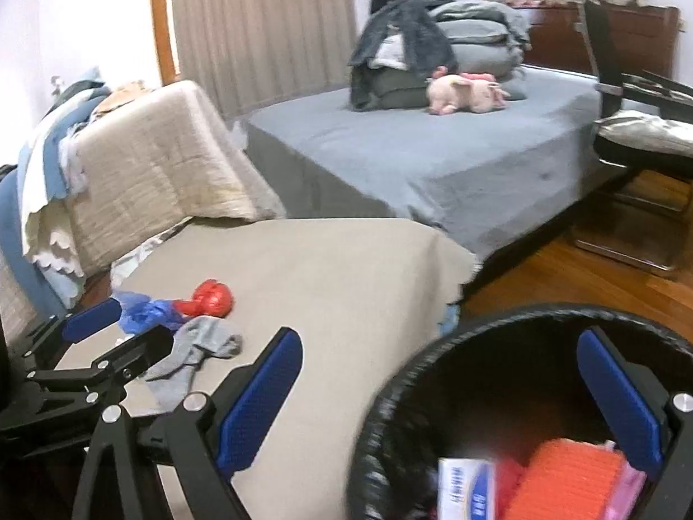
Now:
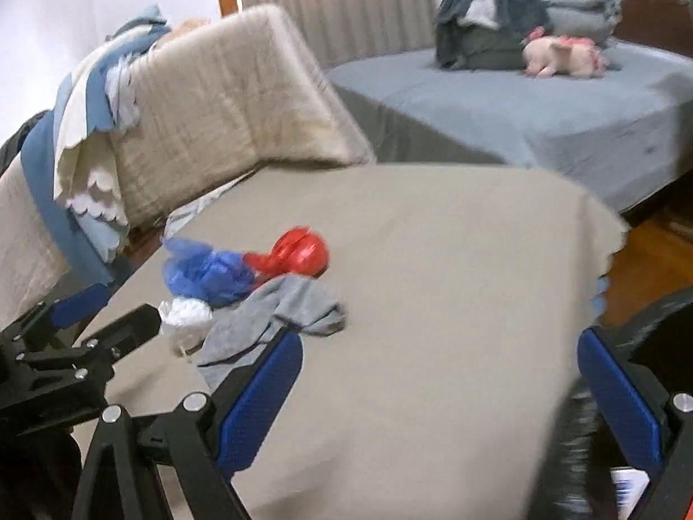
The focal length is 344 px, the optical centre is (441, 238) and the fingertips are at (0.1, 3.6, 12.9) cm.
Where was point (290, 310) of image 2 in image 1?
[204, 341]
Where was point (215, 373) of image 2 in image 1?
[157, 385]
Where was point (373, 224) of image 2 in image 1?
[265, 273]
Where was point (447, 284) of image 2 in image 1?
[311, 318]
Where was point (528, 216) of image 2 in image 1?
[380, 260]
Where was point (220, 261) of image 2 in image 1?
[157, 307]
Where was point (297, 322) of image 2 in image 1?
[209, 349]
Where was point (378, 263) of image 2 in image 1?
[265, 305]
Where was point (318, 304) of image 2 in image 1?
[223, 336]
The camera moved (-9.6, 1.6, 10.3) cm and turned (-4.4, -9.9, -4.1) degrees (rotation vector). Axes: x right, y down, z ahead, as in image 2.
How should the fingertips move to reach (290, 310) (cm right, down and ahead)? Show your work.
In image 1: (204, 341)
Lens distortion: too large to triangulate
Depth ≈ 26.0 cm
Right of the camera ≈ -12.5 cm
Down from the camera ≈ 6.0 cm
Offset = (right, down, depth) - fingertips = (-12.5, 6.0, 26.0) - (0.1, 3.6, 12.9) = (-12.6, 2.4, 13.1) cm
Between the fingers? no
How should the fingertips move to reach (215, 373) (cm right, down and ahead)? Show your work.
In image 1: (157, 385)
Lens distortion: too large to triangulate
Depth ≈ 19.9 cm
Right of the camera ≈ -16.7 cm
Down from the camera ≈ 10.0 cm
Offset = (right, down, depth) - fingertips = (-16.7, 10.0, 19.9) - (0.1, 3.6, 12.9) = (-16.8, 6.4, 7.0) cm
Between the fingers? no
